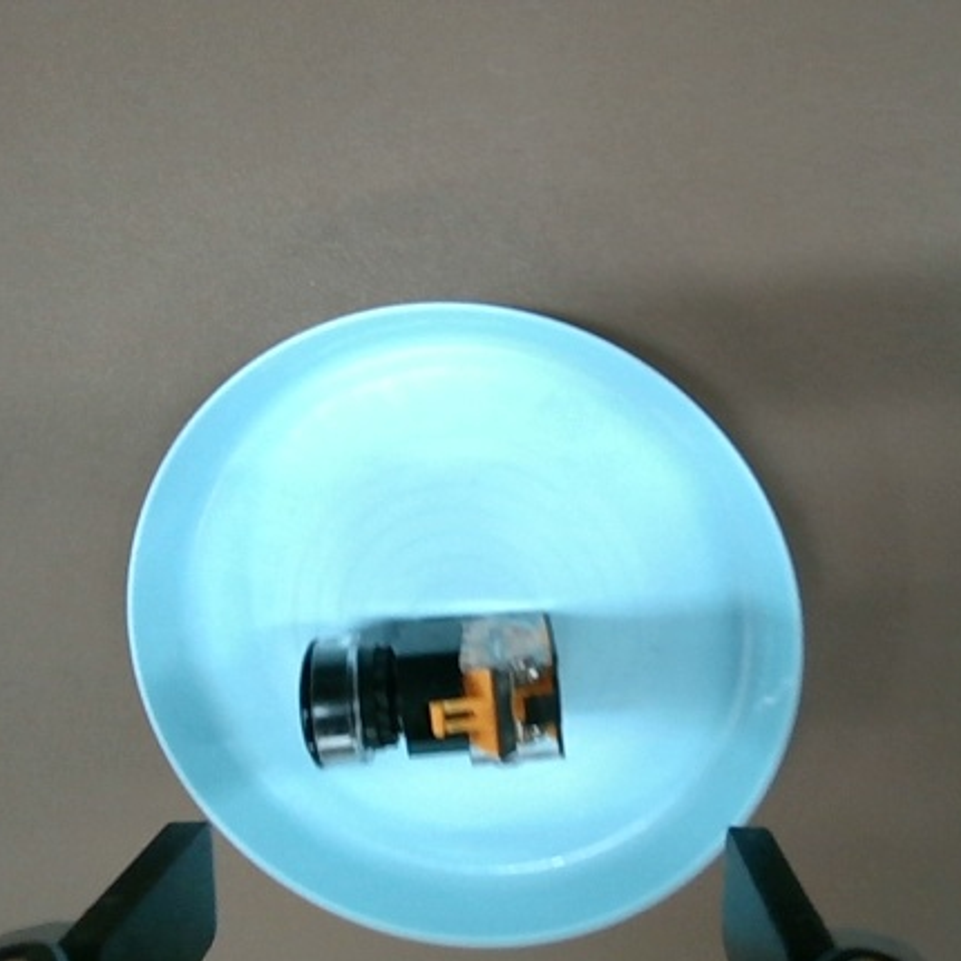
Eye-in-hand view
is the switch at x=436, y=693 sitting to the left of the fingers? Yes.
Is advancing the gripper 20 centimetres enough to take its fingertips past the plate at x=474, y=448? Yes.
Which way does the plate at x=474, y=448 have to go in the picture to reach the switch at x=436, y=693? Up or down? Down.
